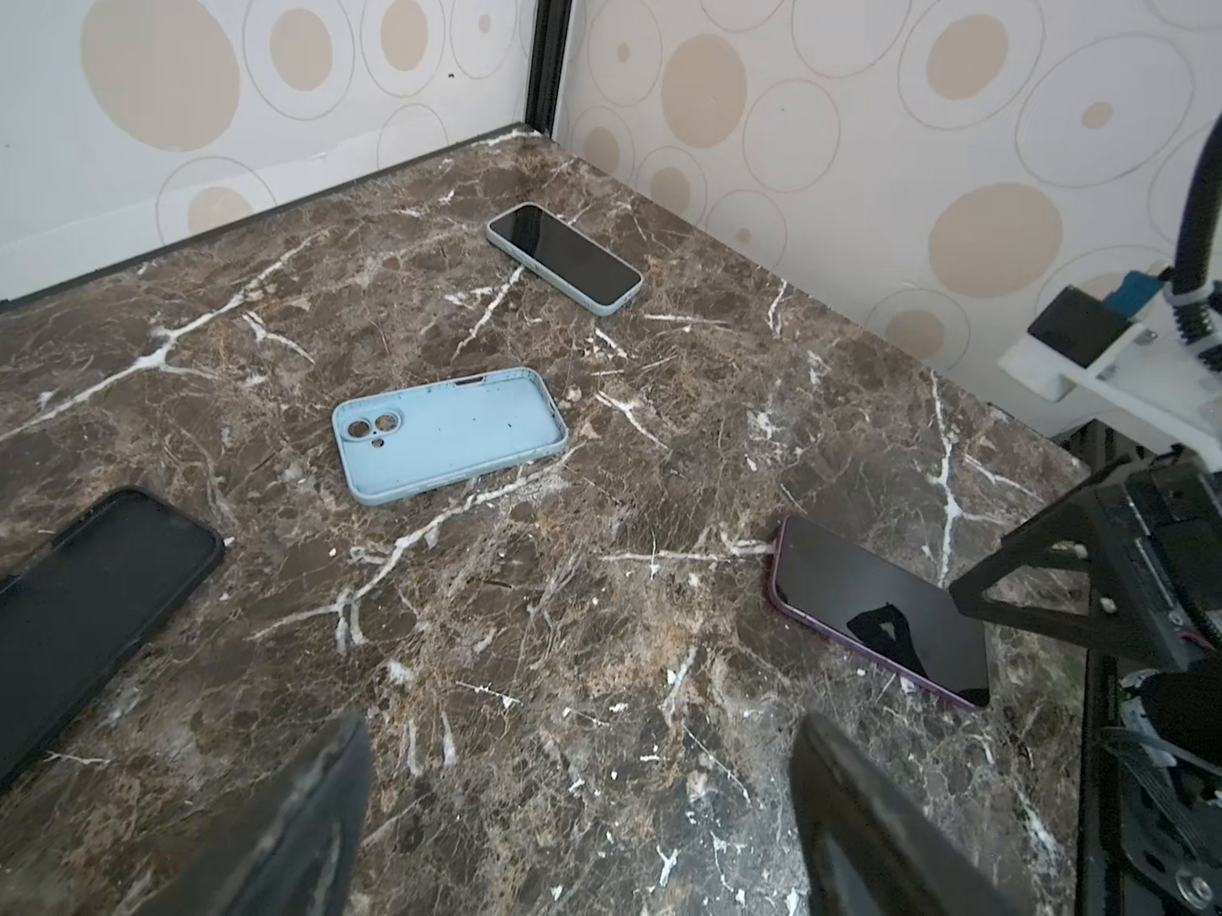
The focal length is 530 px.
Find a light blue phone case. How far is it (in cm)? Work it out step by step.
Pixel: (419, 437)
Edges: (341, 459), (551, 398)
Span in pixels = √((551 − 341)² + (459 − 398)²) = 219 px
True span ≈ 15.1 cm
Distance from the camera = focal length × true span ÷ span in pixels = 530 × 15.1 ÷ 219 = 36.5 cm
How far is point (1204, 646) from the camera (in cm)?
20.7
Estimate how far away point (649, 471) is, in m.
0.389
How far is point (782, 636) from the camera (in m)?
0.334
